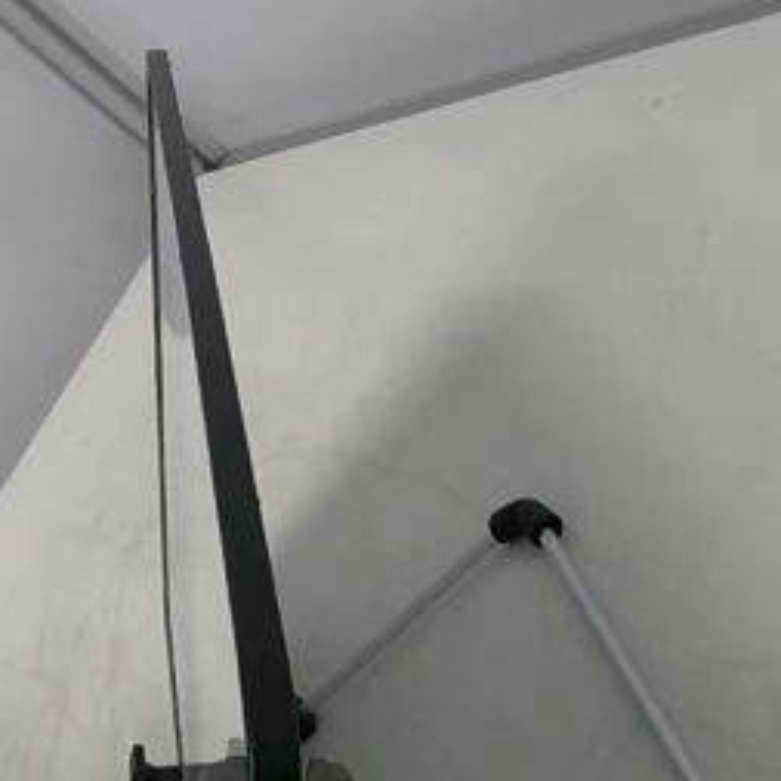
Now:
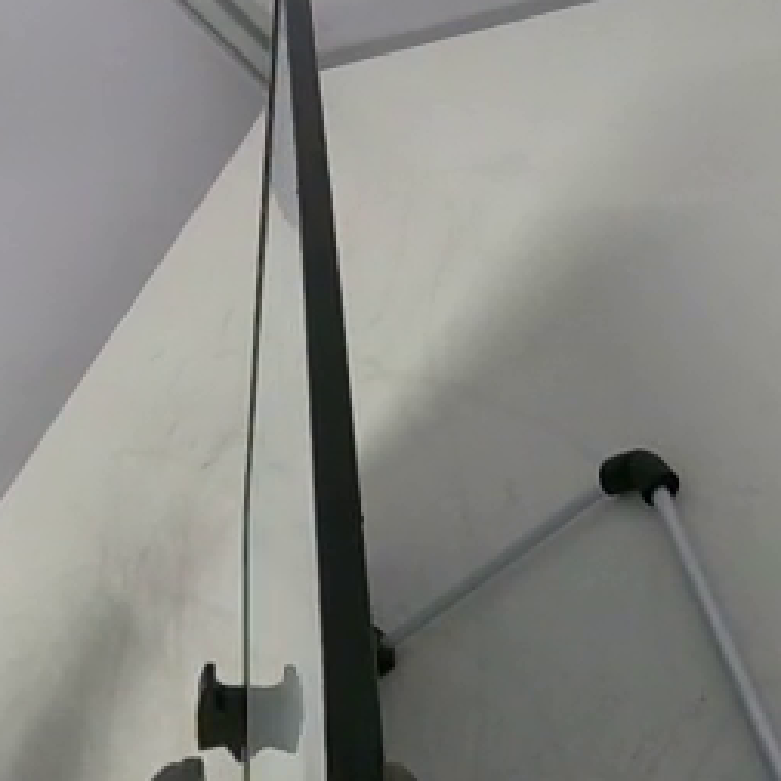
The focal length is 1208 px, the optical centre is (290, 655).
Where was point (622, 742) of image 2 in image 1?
out of view
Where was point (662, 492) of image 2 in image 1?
[548, 534]
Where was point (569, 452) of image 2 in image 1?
[465, 512]
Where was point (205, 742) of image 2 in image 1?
out of view
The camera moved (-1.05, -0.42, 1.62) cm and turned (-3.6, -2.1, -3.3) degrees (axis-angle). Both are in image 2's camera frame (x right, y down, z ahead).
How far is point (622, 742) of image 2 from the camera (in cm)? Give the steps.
Same point in image 1: out of view, so can't triangulate
Depth ≈ 30.2 cm
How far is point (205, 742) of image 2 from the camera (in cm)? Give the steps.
Same point in image 1: out of view, so can't triangulate
Depth ≈ 40.7 cm
